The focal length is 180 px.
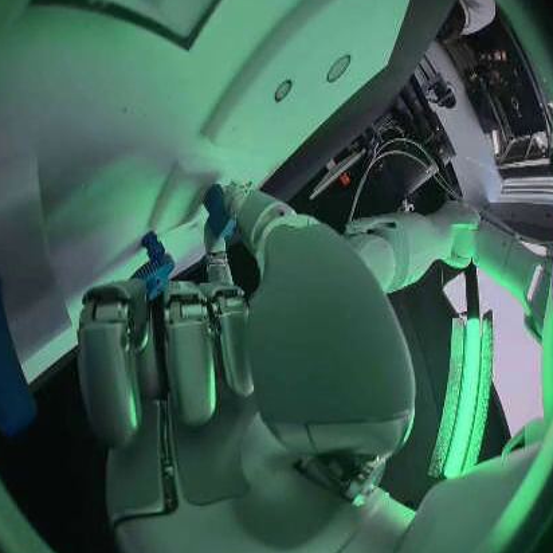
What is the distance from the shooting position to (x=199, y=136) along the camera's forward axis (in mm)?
74

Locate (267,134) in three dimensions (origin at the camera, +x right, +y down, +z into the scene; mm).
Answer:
(-5, -82, 116)

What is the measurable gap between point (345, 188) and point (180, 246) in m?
2.260

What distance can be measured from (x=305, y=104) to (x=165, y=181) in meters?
0.108

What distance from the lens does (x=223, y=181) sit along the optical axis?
0.128 metres

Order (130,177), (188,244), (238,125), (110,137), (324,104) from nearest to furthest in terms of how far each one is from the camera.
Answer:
(110,137) → (130,177) → (238,125) → (324,104) → (188,244)

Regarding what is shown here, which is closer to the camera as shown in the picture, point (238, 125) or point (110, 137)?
point (110, 137)

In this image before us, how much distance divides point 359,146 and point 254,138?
1561 millimetres

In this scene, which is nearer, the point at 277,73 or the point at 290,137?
the point at 277,73

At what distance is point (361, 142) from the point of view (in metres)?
1.235

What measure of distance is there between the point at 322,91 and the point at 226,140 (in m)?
0.087

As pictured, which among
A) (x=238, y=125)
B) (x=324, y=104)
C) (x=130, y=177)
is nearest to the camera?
(x=130, y=177)

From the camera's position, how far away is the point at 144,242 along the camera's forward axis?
112 millimetres

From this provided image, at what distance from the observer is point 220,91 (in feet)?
0.198

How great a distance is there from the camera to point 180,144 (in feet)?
0.230

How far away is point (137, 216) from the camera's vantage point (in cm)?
8.6

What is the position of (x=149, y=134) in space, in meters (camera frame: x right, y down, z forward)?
(-0.051, -0.046, 0.052)

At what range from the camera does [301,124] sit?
0.141 metres

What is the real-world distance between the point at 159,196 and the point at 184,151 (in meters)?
0.030

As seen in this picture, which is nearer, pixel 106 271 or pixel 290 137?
pixel 106 271

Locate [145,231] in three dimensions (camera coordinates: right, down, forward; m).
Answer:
(-0.093, -0.025, 0.106)

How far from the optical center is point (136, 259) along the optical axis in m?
0.125

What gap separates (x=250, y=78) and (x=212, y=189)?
2.90 inches
